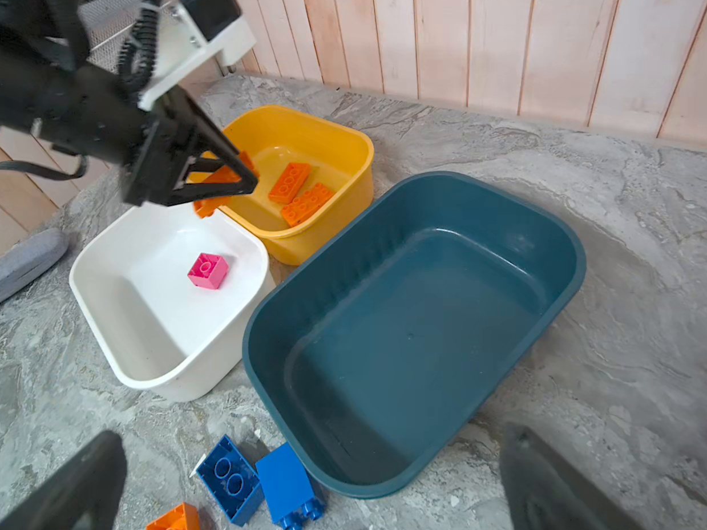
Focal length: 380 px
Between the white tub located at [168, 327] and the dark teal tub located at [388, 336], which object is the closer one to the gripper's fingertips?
the dark teal tub
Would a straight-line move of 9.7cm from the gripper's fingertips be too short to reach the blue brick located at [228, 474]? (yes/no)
yes
